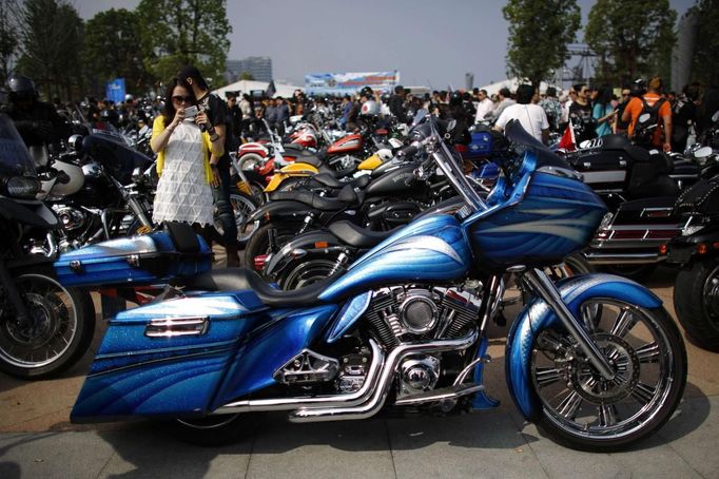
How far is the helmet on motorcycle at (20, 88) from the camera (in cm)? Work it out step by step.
Opposite edges: (8, 89), (36, 90)
True size ≈ 30.6 cm
Size in pixels = sqrt((36 - 8)^2 + (90 - 89)^2) = 28 px
Focal length ≈ 620 px
Distance = focal length * true size / size in pixels = 620 * 30.6 / 28 = 677.6 cm
